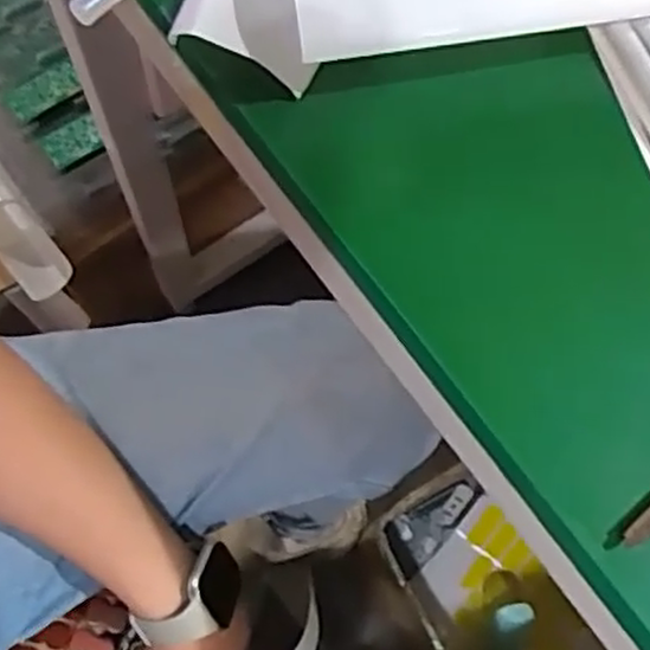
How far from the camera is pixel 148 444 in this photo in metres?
0.491

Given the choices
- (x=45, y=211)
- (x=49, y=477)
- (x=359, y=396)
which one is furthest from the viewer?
(x=45, y=211)

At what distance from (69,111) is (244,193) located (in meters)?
0.243

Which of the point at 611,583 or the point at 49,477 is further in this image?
the point at 49,477

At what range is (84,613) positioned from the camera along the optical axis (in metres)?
0.519

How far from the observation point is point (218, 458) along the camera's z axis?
0.497m

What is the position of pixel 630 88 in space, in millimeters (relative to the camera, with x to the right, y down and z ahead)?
(121, -94, 339)

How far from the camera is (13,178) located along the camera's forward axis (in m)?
0.837

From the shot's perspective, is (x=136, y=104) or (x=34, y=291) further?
(x=34, y=291)

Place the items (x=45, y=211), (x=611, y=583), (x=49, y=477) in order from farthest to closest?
(x=45, y=211)
(x=49, y=477)
(x=611, y=583)

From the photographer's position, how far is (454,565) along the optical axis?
100.6 centimetres

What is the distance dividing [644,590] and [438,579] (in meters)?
0.755

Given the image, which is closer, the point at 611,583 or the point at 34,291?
the point at 611,583

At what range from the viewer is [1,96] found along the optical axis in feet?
2.783

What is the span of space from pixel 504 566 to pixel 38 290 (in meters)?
0.633

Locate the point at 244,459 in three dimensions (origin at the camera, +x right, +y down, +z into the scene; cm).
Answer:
(-4.9, 8.3, 50.2)

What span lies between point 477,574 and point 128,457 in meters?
0.636

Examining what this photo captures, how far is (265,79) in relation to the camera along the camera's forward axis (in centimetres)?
32.7

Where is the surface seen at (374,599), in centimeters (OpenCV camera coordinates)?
(6.1, 33.7, 100.7)

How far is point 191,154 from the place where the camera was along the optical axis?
34.99 inches

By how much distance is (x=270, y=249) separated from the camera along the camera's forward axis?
1061mm

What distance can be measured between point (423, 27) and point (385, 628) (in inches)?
33.34

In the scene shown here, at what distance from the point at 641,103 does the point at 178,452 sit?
31.1cm
